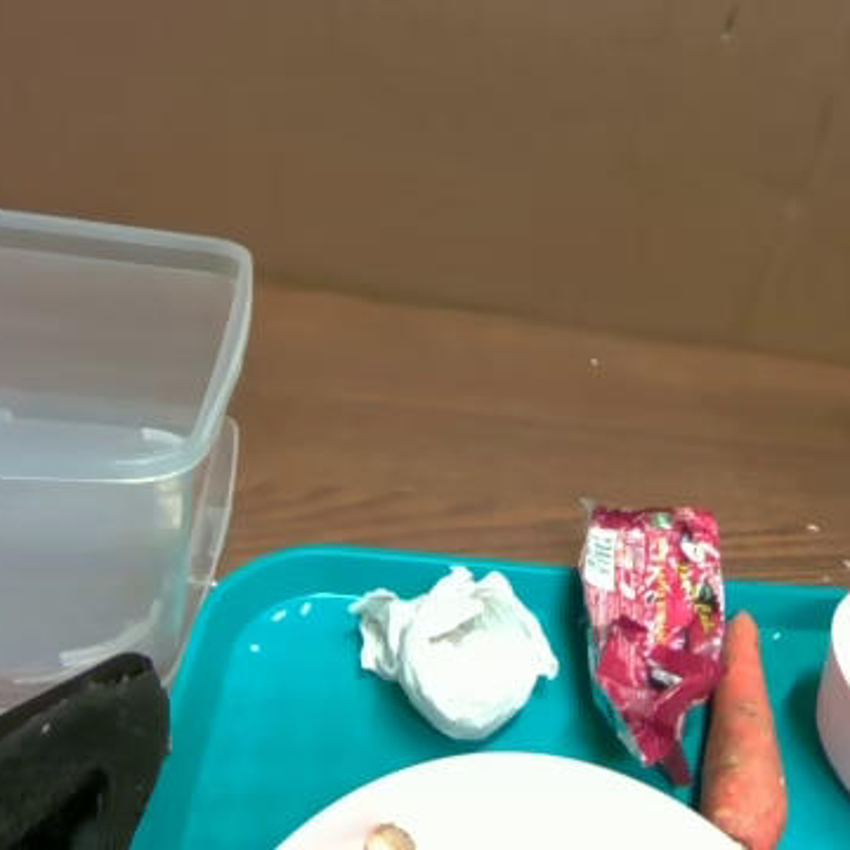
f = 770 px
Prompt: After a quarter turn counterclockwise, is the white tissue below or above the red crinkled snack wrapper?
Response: Below.

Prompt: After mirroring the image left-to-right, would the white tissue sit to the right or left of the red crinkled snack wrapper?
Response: Right.

